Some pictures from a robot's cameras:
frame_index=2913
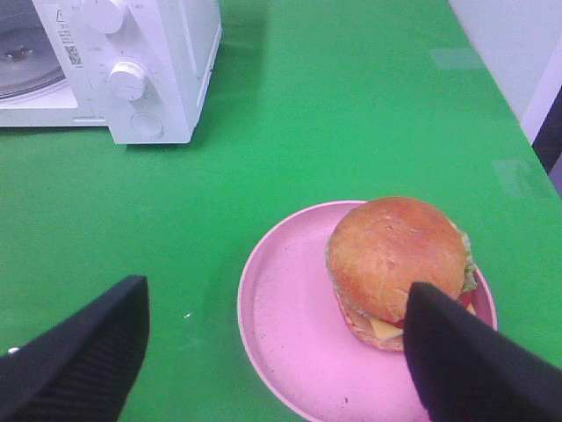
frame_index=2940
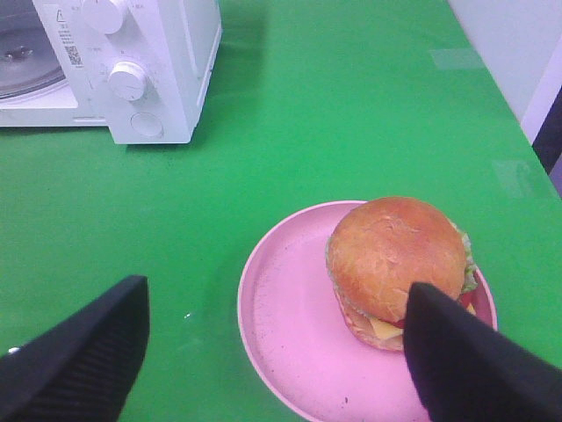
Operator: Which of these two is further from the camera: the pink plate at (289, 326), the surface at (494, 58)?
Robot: The surface at (494, 58) lies farther out.
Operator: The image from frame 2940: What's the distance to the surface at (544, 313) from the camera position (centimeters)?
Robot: 37.6 centimeters from the camera.
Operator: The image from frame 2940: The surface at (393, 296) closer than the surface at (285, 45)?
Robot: yes
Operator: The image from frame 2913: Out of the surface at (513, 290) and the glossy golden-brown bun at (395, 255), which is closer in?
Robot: I'd say the glossy golden-brown bun at (395, 255).
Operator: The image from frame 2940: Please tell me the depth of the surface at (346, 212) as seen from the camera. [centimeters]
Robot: The surface at (346, 212) sits about 42.9 centimeters away.
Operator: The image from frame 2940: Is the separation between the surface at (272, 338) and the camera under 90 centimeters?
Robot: yes
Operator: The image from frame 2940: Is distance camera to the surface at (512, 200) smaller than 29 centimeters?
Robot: no
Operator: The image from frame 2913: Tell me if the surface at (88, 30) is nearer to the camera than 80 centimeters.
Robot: yes
